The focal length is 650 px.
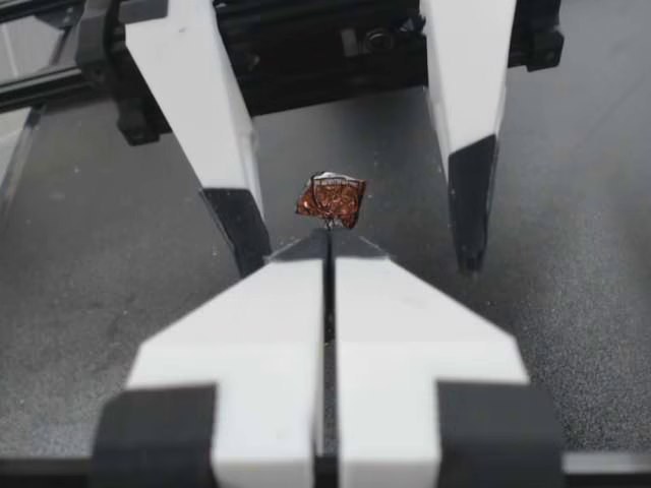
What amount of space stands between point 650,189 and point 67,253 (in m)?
0.39

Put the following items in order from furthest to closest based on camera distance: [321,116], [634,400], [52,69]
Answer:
[52,69]
[321,116]
[634,400]

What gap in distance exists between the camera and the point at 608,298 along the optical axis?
0.35 m

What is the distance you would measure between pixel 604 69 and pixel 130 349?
1.235ft

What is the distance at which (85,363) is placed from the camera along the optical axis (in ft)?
1.32

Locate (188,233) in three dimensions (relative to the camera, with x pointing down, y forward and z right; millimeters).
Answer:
(-14, 453, -93)

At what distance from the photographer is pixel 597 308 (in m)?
0.35

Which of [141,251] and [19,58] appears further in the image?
[19,58]

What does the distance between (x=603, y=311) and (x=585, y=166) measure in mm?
108

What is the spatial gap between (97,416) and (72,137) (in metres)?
0.28

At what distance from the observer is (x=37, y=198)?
518 mm

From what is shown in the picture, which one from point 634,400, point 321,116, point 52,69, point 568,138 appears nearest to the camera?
point 634,400

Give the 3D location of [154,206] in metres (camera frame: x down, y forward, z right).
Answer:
(-0.034, 0.478, -0.124)

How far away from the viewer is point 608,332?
336 millimetres

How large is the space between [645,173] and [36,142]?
1.599 ft

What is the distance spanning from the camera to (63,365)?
406mm

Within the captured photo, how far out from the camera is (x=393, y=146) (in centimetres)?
45.8

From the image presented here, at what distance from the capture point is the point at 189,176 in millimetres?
490

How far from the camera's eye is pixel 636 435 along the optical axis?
11.88 inches

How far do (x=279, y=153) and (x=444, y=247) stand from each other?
0.15m

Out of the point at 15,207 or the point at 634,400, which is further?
the point at 15,207

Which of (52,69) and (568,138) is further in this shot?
(52,69)

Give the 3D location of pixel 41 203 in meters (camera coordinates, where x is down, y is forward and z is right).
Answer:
(-0.039, 0.513, -0.223)
